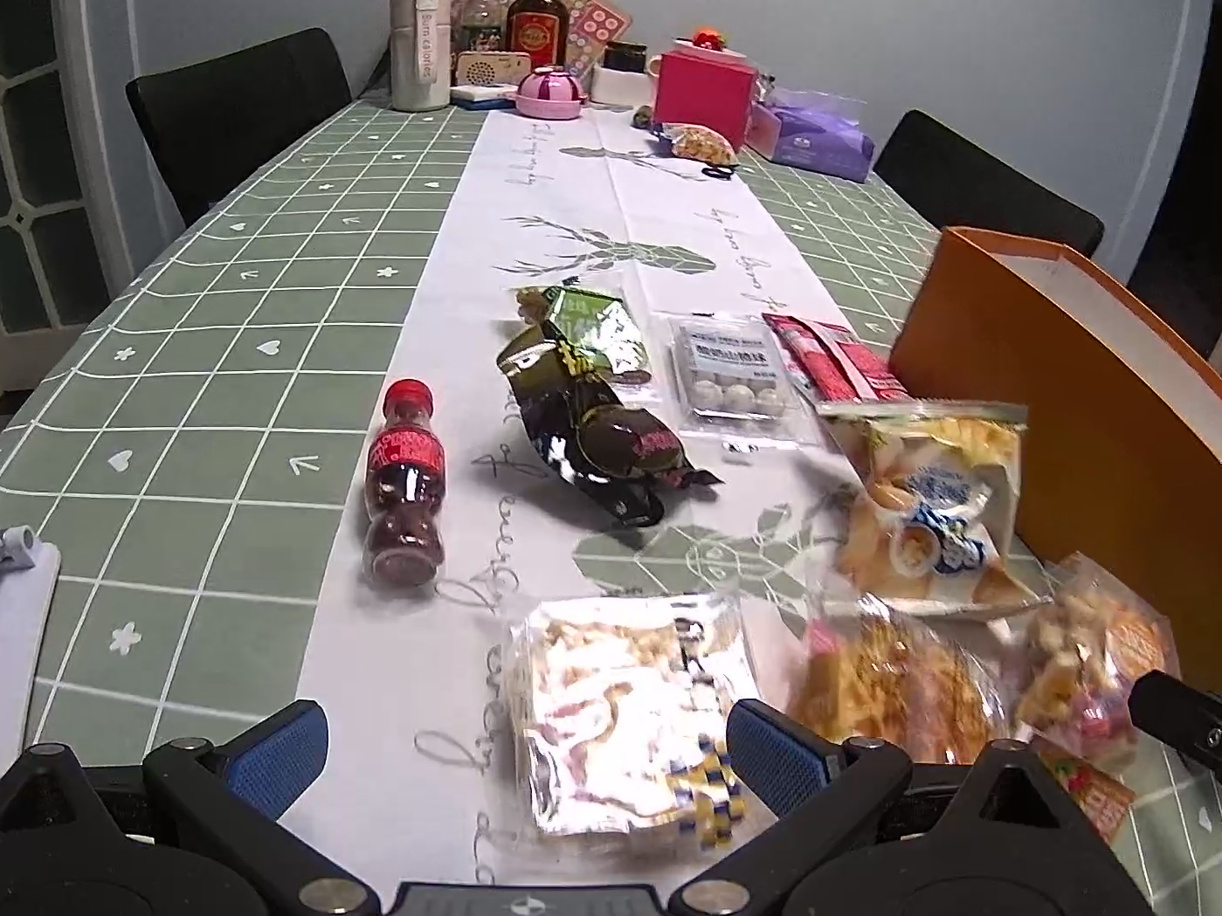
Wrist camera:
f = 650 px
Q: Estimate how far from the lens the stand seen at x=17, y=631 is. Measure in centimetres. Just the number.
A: 19.2
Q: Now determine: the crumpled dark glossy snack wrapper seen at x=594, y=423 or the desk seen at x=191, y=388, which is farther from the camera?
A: desk
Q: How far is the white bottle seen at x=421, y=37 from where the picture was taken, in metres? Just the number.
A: 0.625
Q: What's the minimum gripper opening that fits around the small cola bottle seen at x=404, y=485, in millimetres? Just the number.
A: 30
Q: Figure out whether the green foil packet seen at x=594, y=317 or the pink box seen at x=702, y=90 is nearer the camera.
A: green foil packet
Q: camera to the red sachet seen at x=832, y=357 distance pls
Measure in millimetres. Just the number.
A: 330
